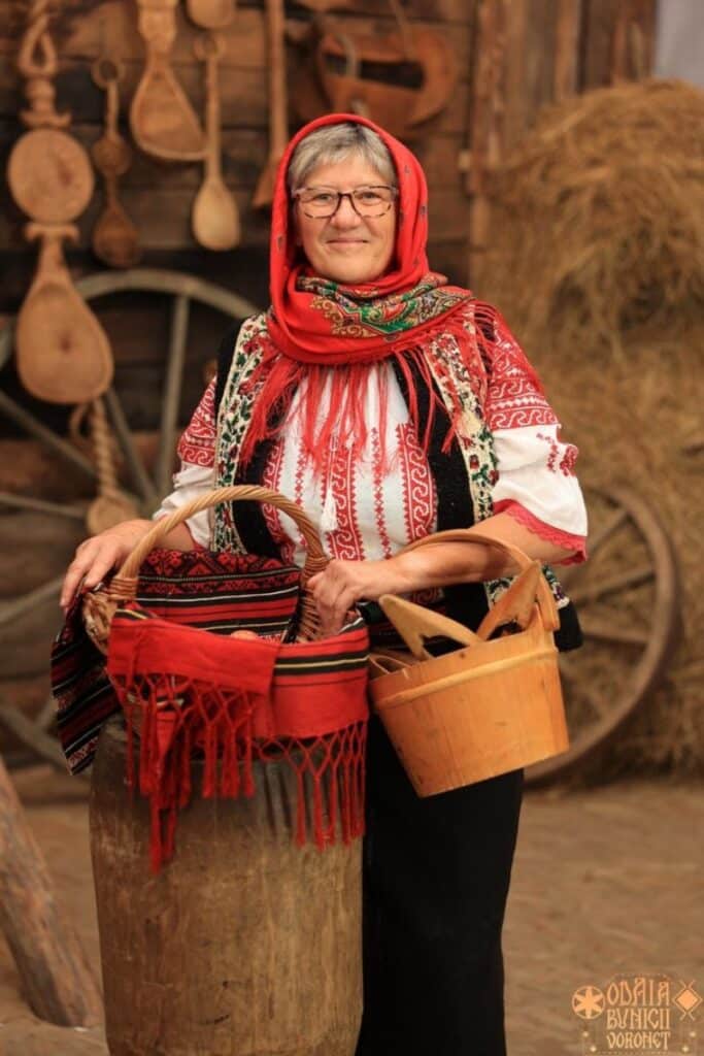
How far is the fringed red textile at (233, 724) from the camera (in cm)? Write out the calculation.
Opposite edges: (108, 675), (368, 675)
Physical size parallel to the image plane ≈ 29.0 cm
Apparent size = 368 - 108 = 260 px
Focal length ≈ 1700 px
Depth = focal length · physical size / apparent size = 1700 · 29.0 / 260 = 189.6 cm
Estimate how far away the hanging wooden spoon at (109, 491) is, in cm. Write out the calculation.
Opposite edges: (101, 398), (101, 533)
Physical size parallel to the image plane ≈ 33.7 cm
Apparent size = 533 - 398 = 135 px
Depth = focal length · physical size / apparent size = 1700 · 33.7 / 135 = 424.4 cm
